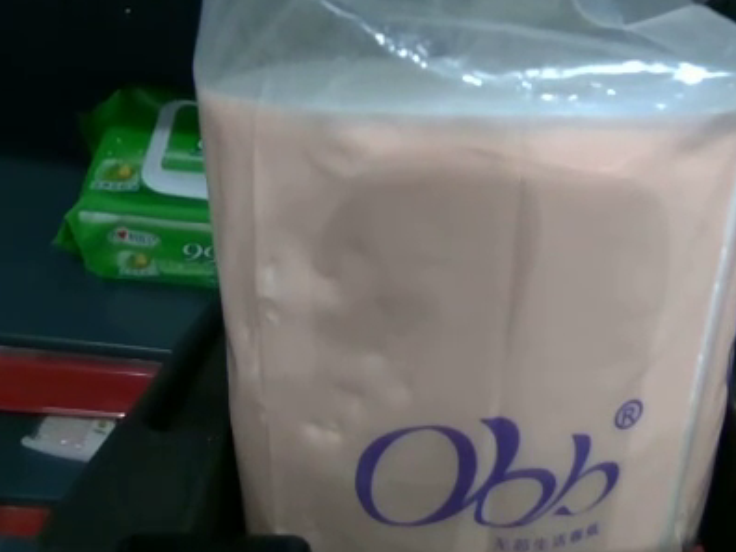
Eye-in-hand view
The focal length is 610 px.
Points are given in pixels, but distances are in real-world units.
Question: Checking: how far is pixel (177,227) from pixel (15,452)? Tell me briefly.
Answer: 532 mm or so.

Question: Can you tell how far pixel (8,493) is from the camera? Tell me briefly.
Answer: Estimated at 708 mm.

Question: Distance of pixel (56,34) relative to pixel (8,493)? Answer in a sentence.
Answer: I'd say 560 mm.

